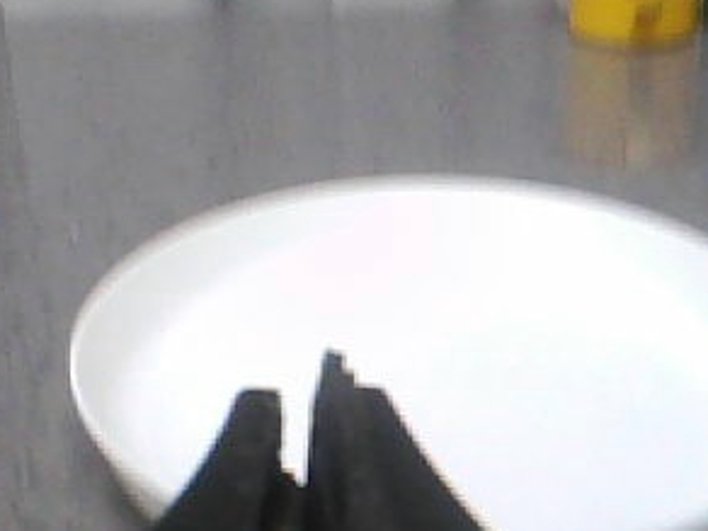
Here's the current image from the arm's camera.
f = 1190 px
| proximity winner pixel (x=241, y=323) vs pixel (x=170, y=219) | pixel (x=241, y=323) |
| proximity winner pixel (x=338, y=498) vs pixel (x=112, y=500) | pixel (x=338, y=498) |
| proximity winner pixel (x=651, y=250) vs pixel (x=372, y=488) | pixel (x=372, y=488) |
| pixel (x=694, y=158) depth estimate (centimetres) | 47.6 |
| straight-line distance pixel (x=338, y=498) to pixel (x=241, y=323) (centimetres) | 25.2 |
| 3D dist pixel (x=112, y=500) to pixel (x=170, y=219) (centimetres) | 17.3 |
